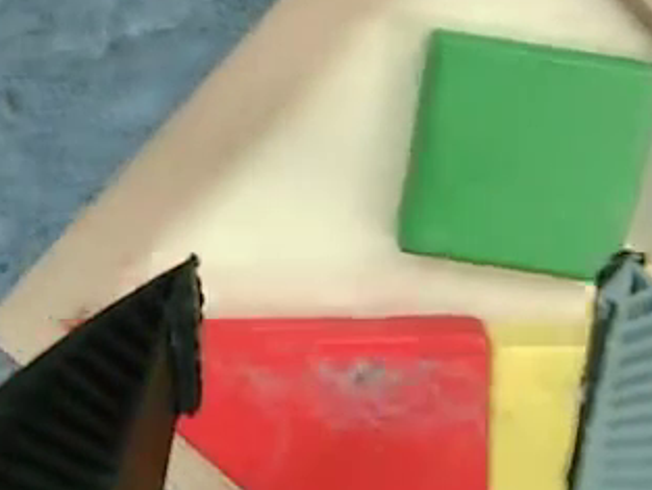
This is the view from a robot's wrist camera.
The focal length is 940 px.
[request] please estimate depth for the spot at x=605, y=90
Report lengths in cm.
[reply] The range from the camera to the spot at x=605, y=90 is 14.6 cm.
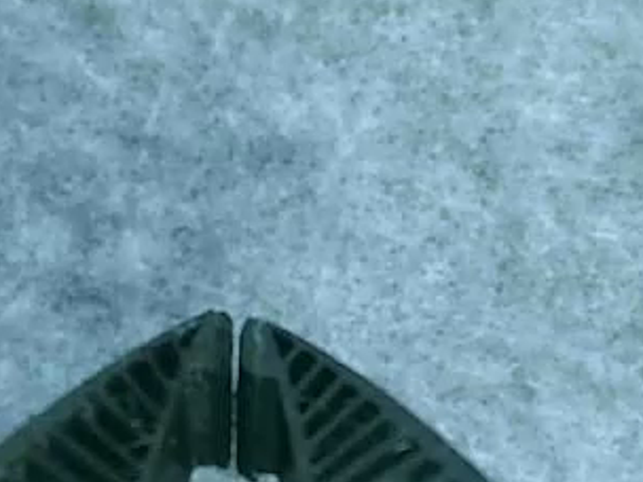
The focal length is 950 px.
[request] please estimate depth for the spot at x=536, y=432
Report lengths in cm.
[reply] The range from the camera to the spot at x=536, y=432 is 14.1 cm.
